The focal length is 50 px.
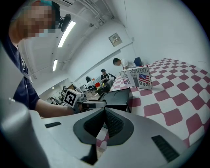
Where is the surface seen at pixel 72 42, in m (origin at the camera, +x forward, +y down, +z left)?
(2.065, -2.394, 1.874)

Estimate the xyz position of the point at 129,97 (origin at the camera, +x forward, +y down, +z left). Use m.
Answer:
(0.248, 0.075, -0.132)

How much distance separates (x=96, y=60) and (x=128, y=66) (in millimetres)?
1999

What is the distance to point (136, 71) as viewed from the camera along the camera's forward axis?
0.290 meters

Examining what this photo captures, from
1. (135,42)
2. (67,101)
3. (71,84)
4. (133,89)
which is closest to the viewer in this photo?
(67,101)

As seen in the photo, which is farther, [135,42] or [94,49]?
[94,49]

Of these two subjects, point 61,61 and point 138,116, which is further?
point 61,61

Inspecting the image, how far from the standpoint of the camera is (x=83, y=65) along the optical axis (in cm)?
324.6

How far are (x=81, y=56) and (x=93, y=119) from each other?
12.240 feet

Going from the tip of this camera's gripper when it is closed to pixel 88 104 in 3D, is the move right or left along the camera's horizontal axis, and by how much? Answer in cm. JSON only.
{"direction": "left", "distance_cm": 6.3}

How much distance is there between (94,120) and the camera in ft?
0.232

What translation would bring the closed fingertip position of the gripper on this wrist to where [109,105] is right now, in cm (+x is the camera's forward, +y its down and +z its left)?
(17.7, 7.8, -3.9)

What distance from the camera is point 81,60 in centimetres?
305.5

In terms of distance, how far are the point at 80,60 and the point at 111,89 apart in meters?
3.511

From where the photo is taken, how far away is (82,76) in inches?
151.07

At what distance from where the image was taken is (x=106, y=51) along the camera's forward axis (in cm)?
232.5

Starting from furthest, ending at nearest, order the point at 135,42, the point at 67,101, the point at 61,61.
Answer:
the point at 61,61 → the point at 135,42 → the point at 67,101

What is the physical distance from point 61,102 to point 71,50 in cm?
464.1

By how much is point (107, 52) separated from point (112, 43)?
0.540 meters

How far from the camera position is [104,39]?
2.035m

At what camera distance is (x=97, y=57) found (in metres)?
2.625

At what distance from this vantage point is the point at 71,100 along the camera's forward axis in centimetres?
17.7

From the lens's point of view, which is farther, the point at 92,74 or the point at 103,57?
the point at 92,74

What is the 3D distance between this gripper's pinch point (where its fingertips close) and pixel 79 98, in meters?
0.143

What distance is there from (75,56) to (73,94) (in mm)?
4113

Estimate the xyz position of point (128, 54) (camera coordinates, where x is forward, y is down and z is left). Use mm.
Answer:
(2021, -1384, -1143)

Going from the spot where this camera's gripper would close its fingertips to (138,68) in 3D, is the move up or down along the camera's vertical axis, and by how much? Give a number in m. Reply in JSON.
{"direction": "up", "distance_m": 0.149}
